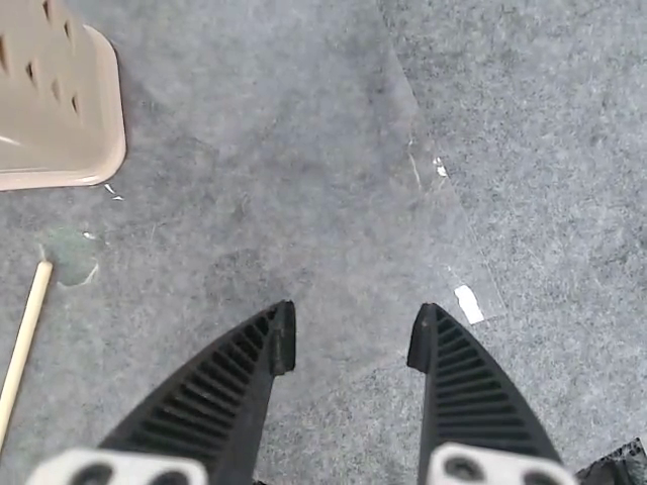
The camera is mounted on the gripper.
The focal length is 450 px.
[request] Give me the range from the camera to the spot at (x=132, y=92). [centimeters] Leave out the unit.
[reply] 21.8
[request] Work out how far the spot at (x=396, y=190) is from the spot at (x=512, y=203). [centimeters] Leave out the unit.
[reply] 6.3
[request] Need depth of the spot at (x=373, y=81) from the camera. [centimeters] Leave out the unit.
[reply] 23.2
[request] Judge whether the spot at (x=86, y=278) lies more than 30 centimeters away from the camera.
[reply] No.
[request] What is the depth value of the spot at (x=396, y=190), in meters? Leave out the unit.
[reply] 0.234
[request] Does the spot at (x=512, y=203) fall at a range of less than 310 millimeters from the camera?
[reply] Yes.
